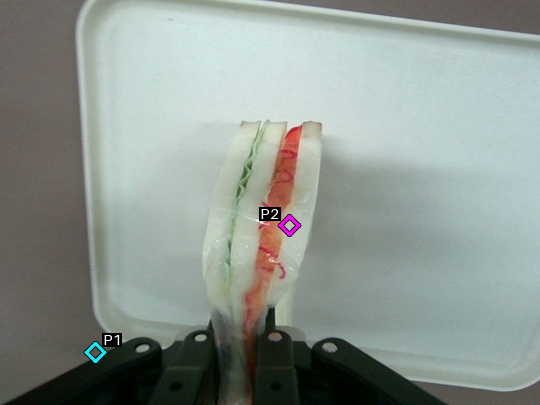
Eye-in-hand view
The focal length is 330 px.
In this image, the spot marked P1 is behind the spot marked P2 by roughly 0.152 m.
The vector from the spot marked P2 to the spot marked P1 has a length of 0.260 m.
